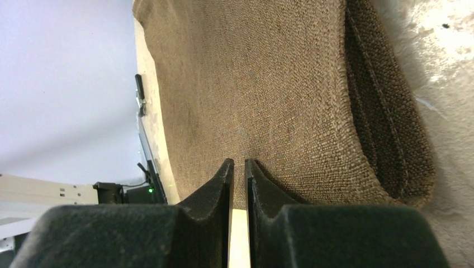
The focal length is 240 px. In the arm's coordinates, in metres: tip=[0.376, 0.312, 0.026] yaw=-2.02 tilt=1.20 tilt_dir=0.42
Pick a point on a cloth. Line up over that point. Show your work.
Cloth: at (285, 94)
Where the gripper would land: (244, 161)
Gap right in the image ≈ 0.036 m
Gap up in the image ≈ 0.043 m
Image right, in the arm's axes = (cos(yaw), sin(yaw)) = (cos(-2.02), sin(-2.02)) = (-0.434, -0.901)
Image up, in the arm's axes = (-sin(yaw), cos(yaw)) = (0.901, -0.434)
Move = gap right · image right + gap up · image up = 0.036 · (-0.434, -0.901) + 0.043 · (0.901, -0.434) = (0.023, -0.051) m
Goal = tip + move = (0.376, 0.312) + (0.023, -0.051) = (0.399, 0.261) m
Distance to move = √(0.023² + (-0.051)²) = 0.056 m
Already lined up (within 0.02 m)? 0.056 ≥ 0.02, so no
